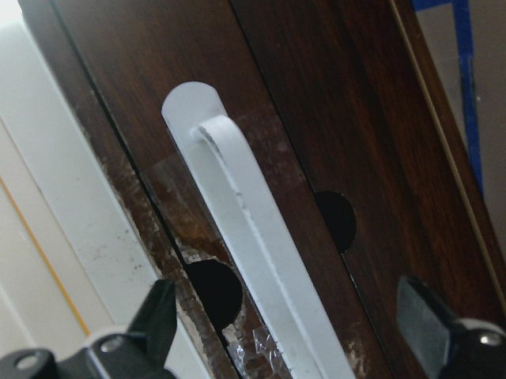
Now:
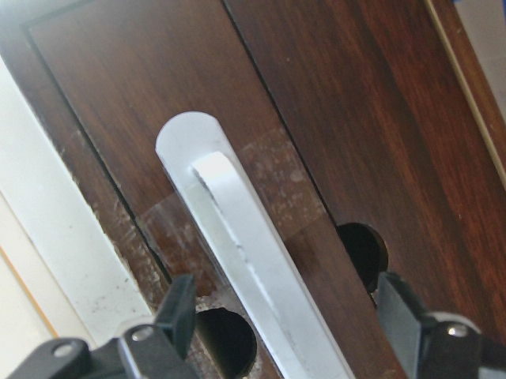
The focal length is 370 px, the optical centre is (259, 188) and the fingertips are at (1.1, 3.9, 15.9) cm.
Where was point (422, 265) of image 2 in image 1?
[384, 232]
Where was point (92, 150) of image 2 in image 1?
[104, 109]
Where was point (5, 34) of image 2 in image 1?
out of view
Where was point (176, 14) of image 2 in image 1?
out of view
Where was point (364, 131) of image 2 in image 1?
[339, 113]
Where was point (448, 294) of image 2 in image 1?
[405, 258]
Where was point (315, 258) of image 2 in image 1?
[296, 219]
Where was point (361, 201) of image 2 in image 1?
[335, 173]
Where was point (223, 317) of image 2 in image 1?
[214, 266]
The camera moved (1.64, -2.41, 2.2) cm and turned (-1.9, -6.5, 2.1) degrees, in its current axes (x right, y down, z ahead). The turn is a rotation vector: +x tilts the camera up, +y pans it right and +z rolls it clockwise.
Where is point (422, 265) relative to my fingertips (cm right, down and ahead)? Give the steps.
Same point in image 1: (384, 232)
Lens distortion: small
Corrected for the turn = (384, 232) rotated by (1.9, 6.5, -2.1) degrees = (434, 216)
Parallax in y = 216 − 265 = -49 px
Pixels from centre = 216 − 188 = 28 px
Depth = (focal length × move down − pixels from centre × move ahead) ÷ parallax = (370 × (-2.41) − 28 × 2.2) ÷ (-49) = (-891.7 − 61.6) ÷ (-49) = -953.3 ÷ (-49) = 19.5 cm
Right of the camera = (x − centre x) × depth ÷ focal length = (422 − 259) × 19.5 ÷ 370 = 8.6 cm
Down from the camera = (y − centre y) × depth ÷ focal length = (265 − 188) × 19.5 ÷ 370 = 4.1 cm
Offset = (right, down, depth) − fingertips = (8.6, 4.1, 19.5) − (1.1, 3.9, 15.9) = (7.5, 0.2, 3.6) cm
Would closing now pinch that exact spot? no
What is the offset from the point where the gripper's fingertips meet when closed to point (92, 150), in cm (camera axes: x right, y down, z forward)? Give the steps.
Same point in image 1: (104, 109)
Lens distortion: small
Corrected for the turn = (104, 109) rotated by (1.9, 6.5, -2.1) degrees = (148, 104)
Parallax in x = 148 − 92 = 56 px
Pixels from centre = 148 − 259 = -111 px
Depth = (focal length × move right − pixels from centre × move ahead) ÷ parallax = (370 × 1.64 − (-111) × 2.2) ÷ 56 = (606.8 − (-244.2)) ÷ 56 = 851 ÷ 56 = 15.2 cm
Right of the camera = (x − centre x) × depth ÷ focal length = (92 − 259) × 15.2 ÷ 370 = -6.9 cm
Down from the camera = (y − centre y) × depth ÷ focal length = (150 − 188) × 15.2 ÷ 370 = -1.6 cm
Offset = (right, down, depth) − fingertips = (-6.9, -1.6, 15.2) − (1.1, 3.9, 15.9) = (-8.0, -5.5, -0.7) cm
Would closing now pinch that exact spot? no
